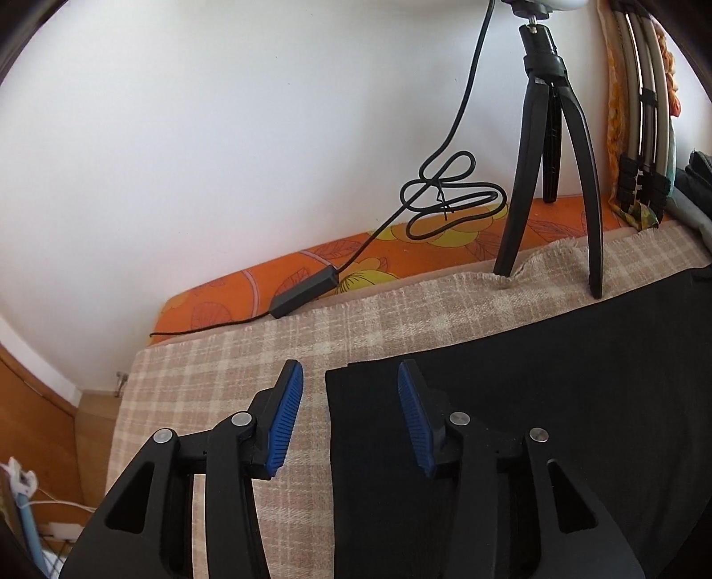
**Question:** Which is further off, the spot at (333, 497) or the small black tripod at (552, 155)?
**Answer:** small black tripod at (552, 155)

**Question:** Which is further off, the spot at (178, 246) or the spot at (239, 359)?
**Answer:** spot at (178, 246)

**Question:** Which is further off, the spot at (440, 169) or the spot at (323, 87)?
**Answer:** spot at (440, 169)

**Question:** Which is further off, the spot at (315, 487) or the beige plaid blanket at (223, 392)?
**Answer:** beige plaid blanket at (223, 392)

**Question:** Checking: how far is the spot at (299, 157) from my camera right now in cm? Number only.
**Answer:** 22.1

